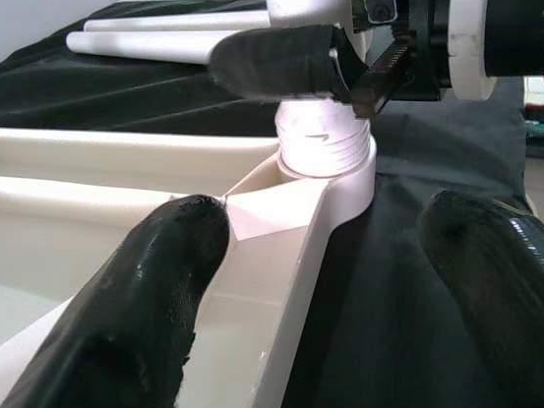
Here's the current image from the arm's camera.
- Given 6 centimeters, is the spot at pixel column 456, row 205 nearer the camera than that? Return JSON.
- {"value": false}
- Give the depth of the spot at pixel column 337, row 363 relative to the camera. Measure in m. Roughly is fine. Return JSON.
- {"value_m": 0.18}
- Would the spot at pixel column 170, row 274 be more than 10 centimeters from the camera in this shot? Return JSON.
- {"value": false}
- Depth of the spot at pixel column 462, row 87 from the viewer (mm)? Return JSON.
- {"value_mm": 148}
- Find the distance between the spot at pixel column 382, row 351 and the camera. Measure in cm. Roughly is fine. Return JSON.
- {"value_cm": 18}
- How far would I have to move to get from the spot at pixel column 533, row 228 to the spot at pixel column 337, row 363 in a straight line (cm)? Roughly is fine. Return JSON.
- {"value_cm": 13}
